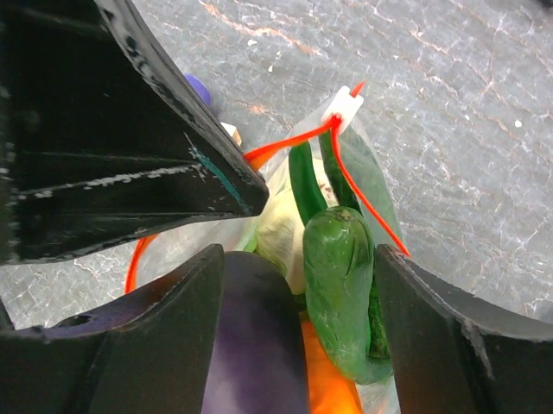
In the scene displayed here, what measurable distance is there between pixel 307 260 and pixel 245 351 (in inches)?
2.25

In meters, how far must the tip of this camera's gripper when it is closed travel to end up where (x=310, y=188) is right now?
0.03

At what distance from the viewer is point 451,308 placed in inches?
3.13

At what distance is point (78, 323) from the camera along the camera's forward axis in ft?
0.24

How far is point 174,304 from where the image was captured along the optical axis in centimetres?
9.2

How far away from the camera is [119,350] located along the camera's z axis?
66 mm

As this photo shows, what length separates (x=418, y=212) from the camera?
373 mm

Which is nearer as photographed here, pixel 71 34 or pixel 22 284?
pixel 71 34

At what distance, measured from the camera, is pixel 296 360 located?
0.615 feet

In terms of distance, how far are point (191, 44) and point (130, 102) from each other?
0.42 m

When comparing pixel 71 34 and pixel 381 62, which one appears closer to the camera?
pixel 71 34

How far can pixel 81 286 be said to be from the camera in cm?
39.3

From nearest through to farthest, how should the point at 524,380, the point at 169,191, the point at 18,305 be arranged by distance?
the point at 524,380
the point at 169,191
the point at 18,305

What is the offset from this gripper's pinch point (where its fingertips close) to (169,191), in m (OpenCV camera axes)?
(-0.043, -0.022, -0.030)

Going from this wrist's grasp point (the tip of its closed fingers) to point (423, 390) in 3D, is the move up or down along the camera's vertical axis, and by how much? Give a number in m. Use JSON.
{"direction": "down", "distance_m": 0.028}

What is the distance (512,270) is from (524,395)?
1.150 feet

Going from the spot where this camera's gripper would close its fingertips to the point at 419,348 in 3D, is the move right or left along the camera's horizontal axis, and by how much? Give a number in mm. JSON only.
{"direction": "right", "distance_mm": 27}

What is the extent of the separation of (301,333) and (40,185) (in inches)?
5.87

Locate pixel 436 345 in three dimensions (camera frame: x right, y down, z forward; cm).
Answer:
(3.5, 3.1, 8.0)

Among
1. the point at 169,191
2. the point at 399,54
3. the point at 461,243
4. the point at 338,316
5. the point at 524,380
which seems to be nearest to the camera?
the point at 524,380

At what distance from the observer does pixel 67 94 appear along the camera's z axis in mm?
83

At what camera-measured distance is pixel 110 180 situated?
0.10 meters

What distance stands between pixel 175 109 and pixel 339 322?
0.383ft

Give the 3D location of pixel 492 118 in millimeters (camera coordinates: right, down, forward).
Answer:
(238, -98, 394)

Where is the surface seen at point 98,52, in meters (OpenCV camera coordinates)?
(-0.037, -0.032, 0.079)

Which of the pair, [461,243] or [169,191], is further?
[461,243]

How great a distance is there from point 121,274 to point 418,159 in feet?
1.09
